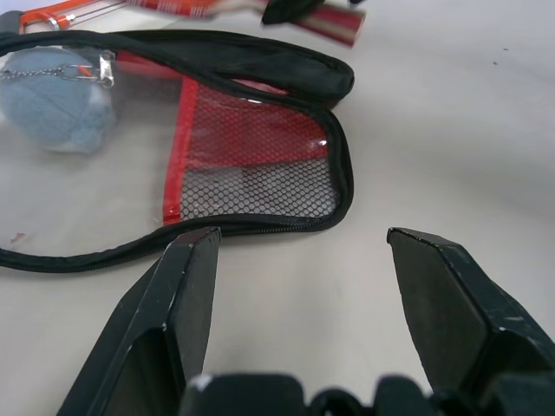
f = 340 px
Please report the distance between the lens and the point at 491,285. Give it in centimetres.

approximately 6.7 centimetres

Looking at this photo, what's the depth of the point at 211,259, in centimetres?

approximately 9.0 centimetres

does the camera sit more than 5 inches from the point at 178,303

no

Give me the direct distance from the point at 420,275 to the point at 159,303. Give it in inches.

approximately 2.4 inches

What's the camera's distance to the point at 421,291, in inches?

approximately 3.3 inches

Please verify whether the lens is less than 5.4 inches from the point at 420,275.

yes

